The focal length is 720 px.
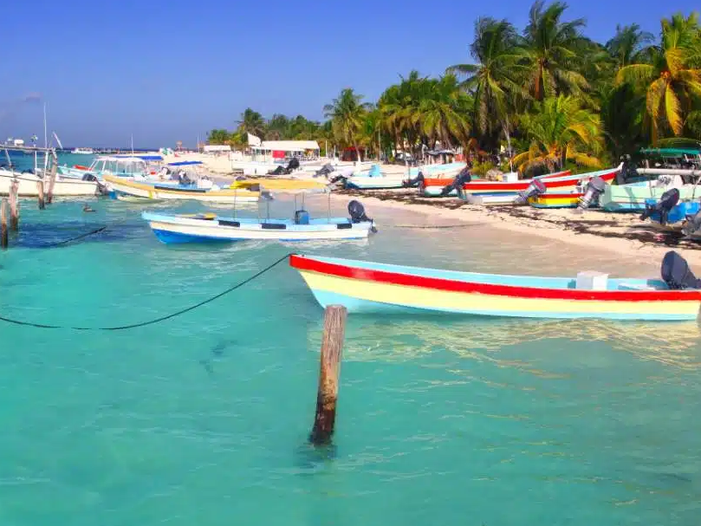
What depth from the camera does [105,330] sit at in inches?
554

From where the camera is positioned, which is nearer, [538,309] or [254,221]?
[538,309]

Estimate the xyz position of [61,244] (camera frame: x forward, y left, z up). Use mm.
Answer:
(25366, 10361, 645)

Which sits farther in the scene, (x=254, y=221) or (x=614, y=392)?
(x=254, y=221)

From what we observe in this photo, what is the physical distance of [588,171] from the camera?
114ft

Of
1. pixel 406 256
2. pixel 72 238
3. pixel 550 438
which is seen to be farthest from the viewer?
pixel 72 238

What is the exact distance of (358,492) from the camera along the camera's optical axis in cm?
806

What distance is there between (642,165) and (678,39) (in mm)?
6140

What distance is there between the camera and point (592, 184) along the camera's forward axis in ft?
95.7

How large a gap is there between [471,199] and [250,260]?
15.9 meters

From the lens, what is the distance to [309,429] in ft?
31.3

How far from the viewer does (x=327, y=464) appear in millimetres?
8655

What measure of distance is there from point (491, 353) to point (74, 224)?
24008mm

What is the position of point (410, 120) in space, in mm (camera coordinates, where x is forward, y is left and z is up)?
(53541, -4417, 10553)

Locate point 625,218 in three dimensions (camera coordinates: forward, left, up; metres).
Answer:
(26.89, -9.97, 1.63)

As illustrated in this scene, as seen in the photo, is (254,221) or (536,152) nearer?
(254,221)

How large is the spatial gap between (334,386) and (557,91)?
34643 mm

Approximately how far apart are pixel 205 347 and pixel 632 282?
27.5ft

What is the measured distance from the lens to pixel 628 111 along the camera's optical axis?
113ft

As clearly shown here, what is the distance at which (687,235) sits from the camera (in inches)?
846

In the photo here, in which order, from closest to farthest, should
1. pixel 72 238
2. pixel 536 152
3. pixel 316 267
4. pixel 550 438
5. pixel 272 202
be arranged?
pixel 550 438 < pixel 316 267 < pixel 72 238 < pixel 536 152 < pixel 272 202

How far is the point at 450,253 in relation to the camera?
2258 cm

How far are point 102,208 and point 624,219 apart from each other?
1047 inches
